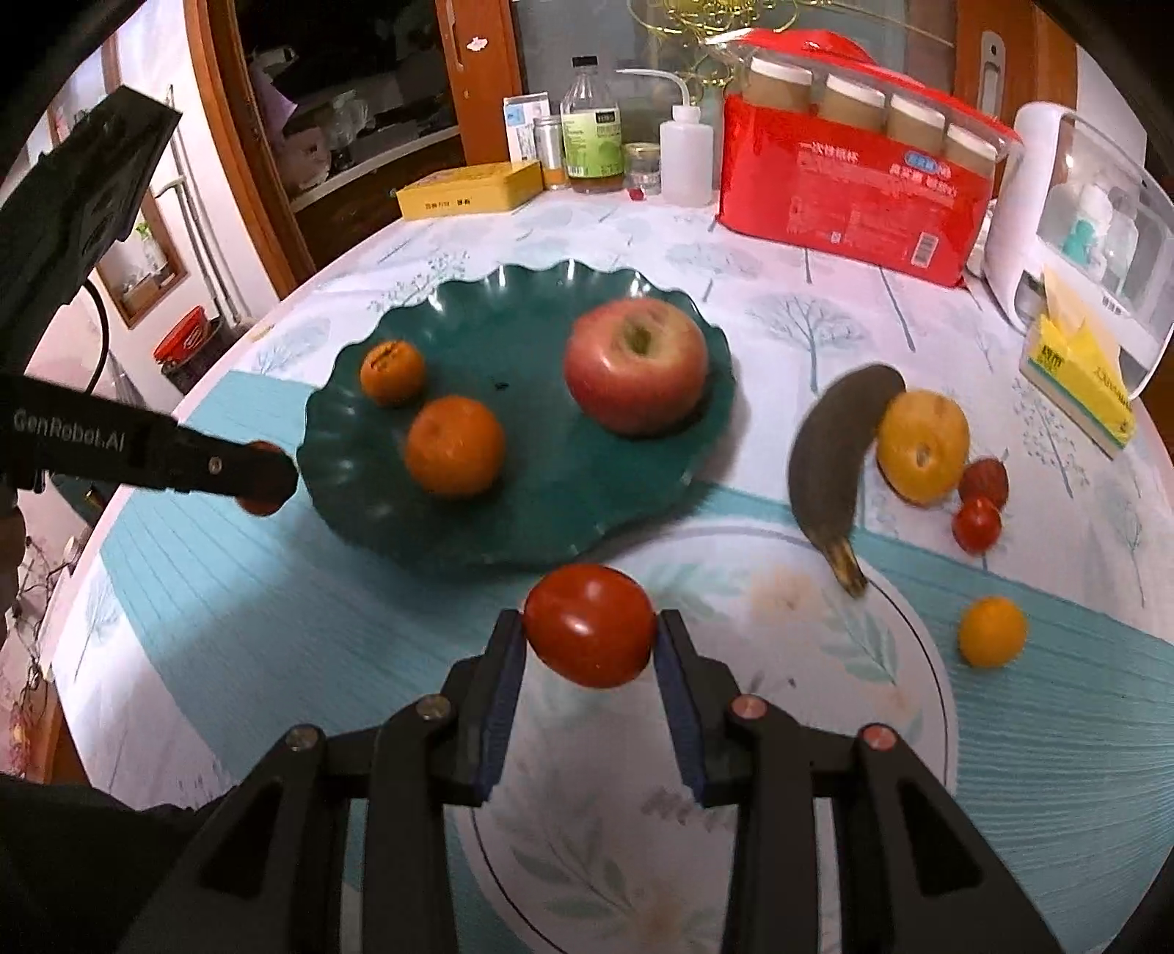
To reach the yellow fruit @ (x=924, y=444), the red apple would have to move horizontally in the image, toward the right.
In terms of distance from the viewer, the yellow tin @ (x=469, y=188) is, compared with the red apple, farther.
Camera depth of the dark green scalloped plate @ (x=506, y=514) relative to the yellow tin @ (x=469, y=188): closer.
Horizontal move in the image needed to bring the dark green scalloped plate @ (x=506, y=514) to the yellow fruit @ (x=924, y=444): right.
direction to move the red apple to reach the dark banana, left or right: right
